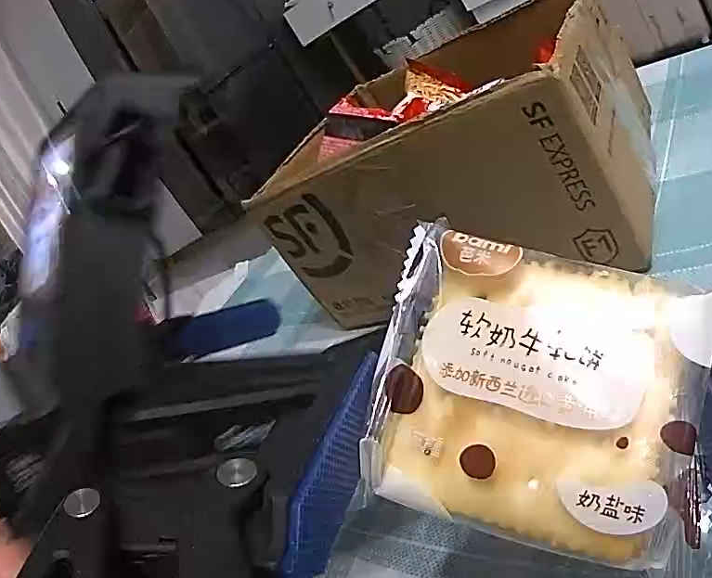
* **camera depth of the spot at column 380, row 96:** 0.430 meters
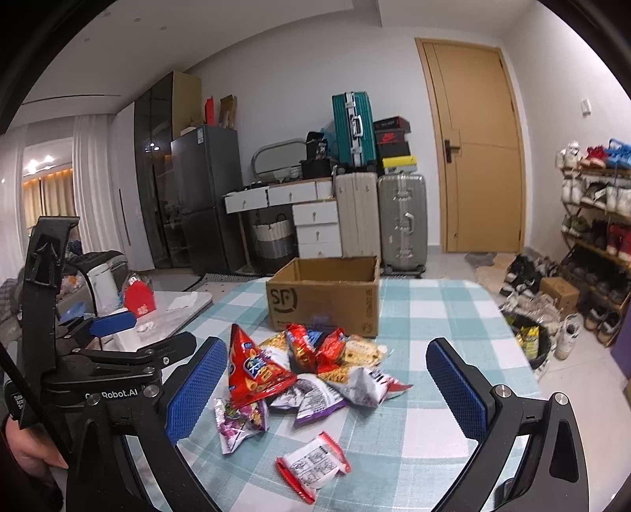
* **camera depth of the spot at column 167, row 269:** 2.739 meters
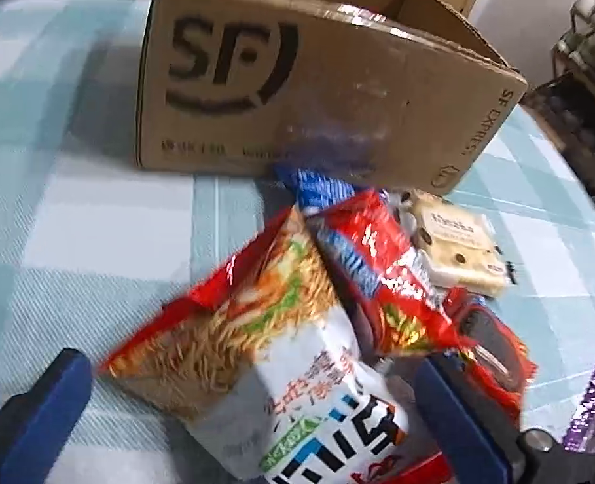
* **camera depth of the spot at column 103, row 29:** 0.344 meters
